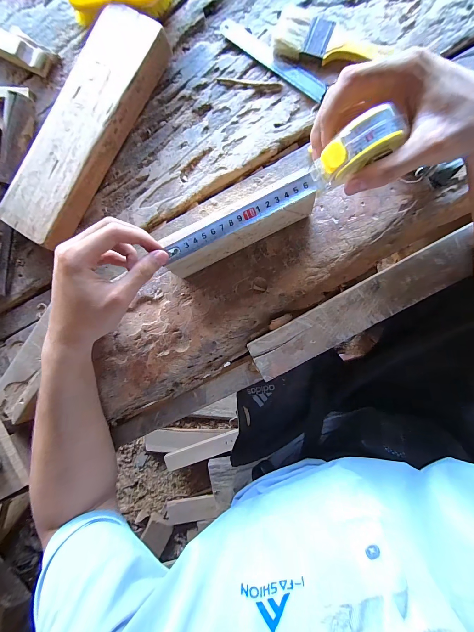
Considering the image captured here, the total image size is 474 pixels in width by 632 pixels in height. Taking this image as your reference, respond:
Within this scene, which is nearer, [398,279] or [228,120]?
[398,279]

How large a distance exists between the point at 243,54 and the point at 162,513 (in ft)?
4.471

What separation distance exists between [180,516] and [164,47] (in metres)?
1.348

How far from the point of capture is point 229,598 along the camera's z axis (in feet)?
0.685

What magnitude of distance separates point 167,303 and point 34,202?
0.196 m

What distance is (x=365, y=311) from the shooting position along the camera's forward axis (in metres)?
0.296

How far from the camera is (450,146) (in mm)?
193

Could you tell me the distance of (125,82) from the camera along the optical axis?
11.71 inches

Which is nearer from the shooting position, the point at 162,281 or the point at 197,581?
the point at 197,581

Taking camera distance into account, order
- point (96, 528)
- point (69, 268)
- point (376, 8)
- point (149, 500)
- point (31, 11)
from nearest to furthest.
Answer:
point (69, 268), point (96, 528), point (376, 8), point (31, 11), point (149, 500)

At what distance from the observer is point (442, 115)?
0.187m

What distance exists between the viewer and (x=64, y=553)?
0.261m

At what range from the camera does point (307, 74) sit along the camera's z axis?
305 mm

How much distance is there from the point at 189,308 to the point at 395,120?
0.261 m

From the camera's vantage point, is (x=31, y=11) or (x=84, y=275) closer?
(x=84, y=275)

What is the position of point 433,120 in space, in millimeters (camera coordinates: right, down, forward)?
(141, -141, 187)

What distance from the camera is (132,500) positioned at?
106.3 centimetres

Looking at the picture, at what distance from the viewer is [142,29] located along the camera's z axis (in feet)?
0.954

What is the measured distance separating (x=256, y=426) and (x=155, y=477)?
2.860 ft

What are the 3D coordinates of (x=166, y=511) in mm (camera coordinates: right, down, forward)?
(-283, 786, 1044)

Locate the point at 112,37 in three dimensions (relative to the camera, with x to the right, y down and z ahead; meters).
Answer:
(-0.140, -0.315, 0.294)

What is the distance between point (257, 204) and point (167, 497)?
120.8cm

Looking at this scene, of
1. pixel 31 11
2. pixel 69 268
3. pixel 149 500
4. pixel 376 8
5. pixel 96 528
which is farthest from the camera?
pixel 149 500
